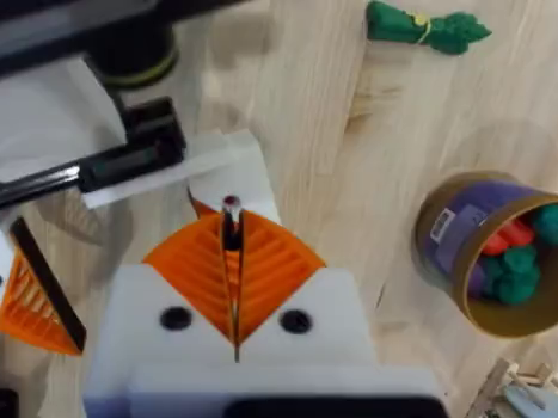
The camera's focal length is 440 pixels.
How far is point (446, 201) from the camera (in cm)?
42.3
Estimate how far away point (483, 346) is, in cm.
54.0
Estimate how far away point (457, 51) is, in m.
0.385
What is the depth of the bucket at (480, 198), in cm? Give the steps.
Physical size ~ 13.6 cm
Opposite edges: (478, 326), (531, 188)
Apparent size = sqrt((531 - 478)**2 + (326 - 188)**2) = 148 px
Distance from the camera = focal length * physical size / apparent size = 440 * 13.6 / 148 = 40.4 cm
